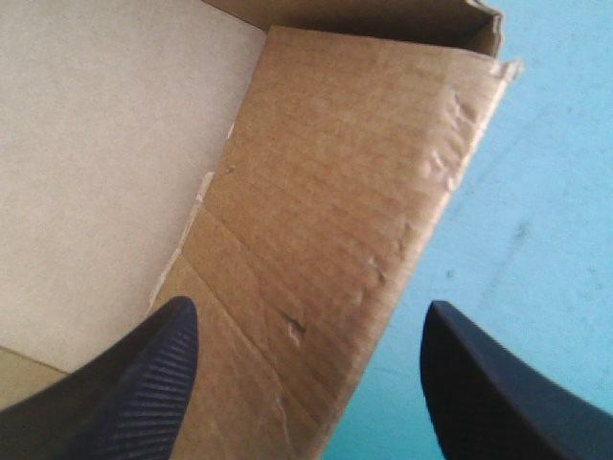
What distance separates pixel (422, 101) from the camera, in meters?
0.113 meters
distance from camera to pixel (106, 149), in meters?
0.202 meters
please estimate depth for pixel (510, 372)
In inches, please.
3.4 inches
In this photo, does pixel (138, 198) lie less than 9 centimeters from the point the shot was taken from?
no
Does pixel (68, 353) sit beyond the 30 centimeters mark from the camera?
no
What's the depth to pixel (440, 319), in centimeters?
10.7 centimeters
